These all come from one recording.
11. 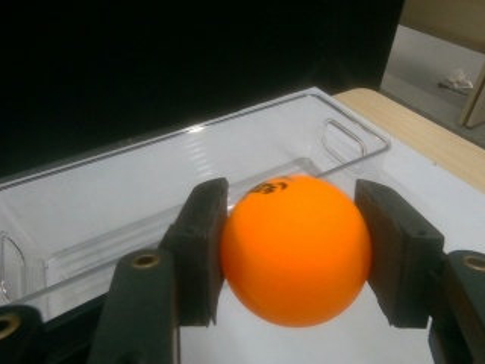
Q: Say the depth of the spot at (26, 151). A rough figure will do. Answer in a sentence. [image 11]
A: The picture puts the spot at (26, 151) at a depth of 1.06 meters.
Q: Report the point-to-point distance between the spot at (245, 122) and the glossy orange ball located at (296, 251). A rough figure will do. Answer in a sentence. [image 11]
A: The actual distance between the spot at (245, 122) and the glossy orange ball located at (296, 251) is close to 0.22 meters.
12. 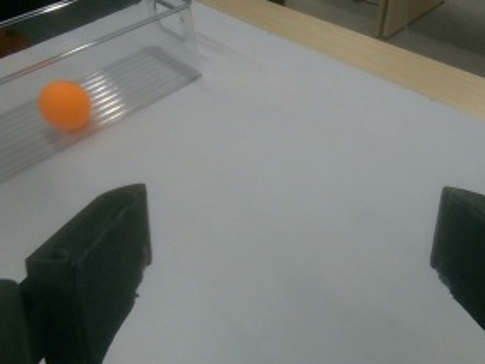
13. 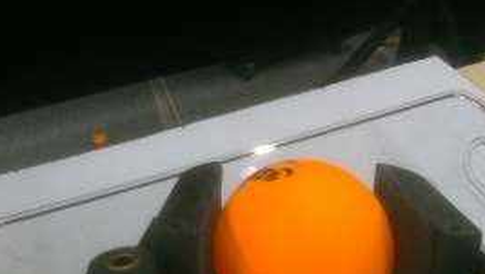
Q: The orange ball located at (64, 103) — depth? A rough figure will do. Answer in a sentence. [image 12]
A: The picture puts the orange ball located at (64, 103) at a depth of 0.30 meters.
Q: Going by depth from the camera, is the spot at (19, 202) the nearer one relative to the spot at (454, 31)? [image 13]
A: yes
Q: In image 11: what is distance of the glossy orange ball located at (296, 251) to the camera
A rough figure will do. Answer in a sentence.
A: The distance from the camera to the glossy orange ball located at (296, 251) is 0.07 meters.
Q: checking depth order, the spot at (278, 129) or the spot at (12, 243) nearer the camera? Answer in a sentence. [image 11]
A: For the spot at (278, 129) versus the spot at (12, 243), closer to the camera is the spot at (12, 243).
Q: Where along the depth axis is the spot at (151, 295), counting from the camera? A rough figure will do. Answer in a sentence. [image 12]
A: The spot at (151, 295) has a depth from the camera of 0.22 meters.
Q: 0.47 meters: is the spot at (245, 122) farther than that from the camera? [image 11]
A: no
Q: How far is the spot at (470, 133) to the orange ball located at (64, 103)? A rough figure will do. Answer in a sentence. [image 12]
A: The distance from the spot at (470, 133) to the orange ball located at (64, 103) is 0.33 meters.
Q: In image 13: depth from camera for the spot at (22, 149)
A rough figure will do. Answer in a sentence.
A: The distance between the lens and the spot at (22, 149) is 1.25 meters.
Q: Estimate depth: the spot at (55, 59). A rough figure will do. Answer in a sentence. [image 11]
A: The z-distance from the camera to the spot at (55, 59) is 0.88 meters.
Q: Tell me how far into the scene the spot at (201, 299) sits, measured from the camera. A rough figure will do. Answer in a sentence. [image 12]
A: Seen from the camera, the spot at (201, 299) lies at a depth of 0.22 meters.
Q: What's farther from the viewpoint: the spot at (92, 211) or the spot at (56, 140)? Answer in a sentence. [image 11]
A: As for the spot at (92, 211) and the spot at (56, 140), the farther away is the spot at (56, 140).
